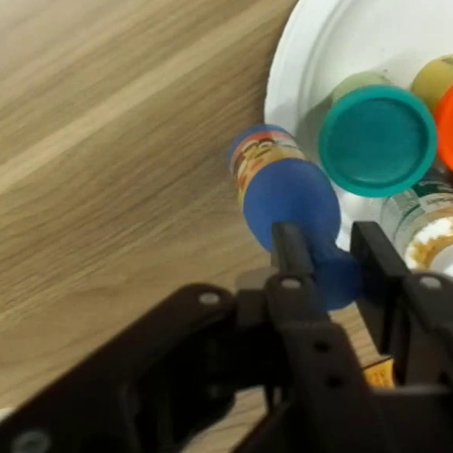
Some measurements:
| the teal lid depth (from camera) | 25.1 cm. |
| the teal lid width across | 5.0 cm. |
